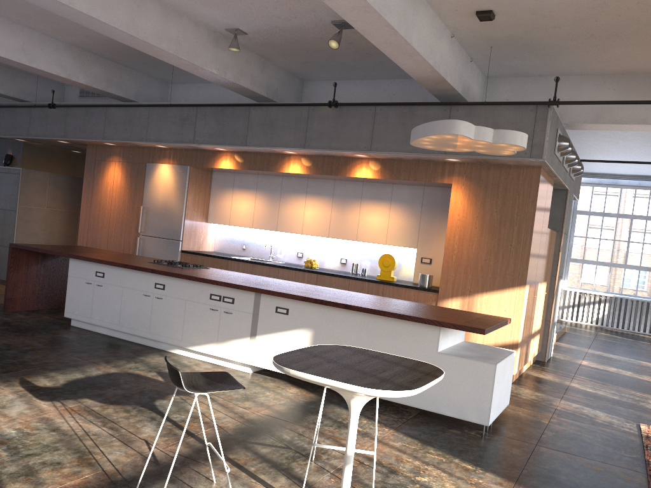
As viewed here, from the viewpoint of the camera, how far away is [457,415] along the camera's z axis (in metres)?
5.05

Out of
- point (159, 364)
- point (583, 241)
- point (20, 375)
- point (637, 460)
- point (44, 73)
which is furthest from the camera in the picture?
point (583, 241)

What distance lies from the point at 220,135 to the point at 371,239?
273cm

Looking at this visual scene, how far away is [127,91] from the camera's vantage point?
9.47 m

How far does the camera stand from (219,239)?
9968 mm

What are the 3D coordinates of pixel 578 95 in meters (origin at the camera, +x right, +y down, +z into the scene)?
(2.90, -2.03, 7.12)

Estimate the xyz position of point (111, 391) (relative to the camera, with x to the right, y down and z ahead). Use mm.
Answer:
(-2118, 1201, 5014)

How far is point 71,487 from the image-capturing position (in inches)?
128

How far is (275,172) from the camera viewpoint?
28.2 feet

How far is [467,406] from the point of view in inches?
197

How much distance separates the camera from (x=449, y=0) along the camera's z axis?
17.7 feet

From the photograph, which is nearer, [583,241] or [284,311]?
[284,311]

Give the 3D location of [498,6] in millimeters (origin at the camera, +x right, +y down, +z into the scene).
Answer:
(1429, -2394, 5396)

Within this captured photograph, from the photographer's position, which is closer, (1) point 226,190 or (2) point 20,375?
(2) point 20,375

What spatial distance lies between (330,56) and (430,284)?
334 centimetres

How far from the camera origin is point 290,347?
19.2 feet

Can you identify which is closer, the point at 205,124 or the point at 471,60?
the point at 471,60

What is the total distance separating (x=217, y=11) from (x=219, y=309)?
337cm

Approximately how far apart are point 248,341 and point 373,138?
3046 millimetres

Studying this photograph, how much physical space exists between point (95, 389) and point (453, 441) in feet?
10.4

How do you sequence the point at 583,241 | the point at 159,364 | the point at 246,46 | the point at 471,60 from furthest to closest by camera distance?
the point at 583,241
the point at 246,46
the point at 471,60
the point at 159,364

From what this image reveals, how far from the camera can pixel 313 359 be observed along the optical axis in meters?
3.02

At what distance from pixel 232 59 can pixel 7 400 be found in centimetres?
491
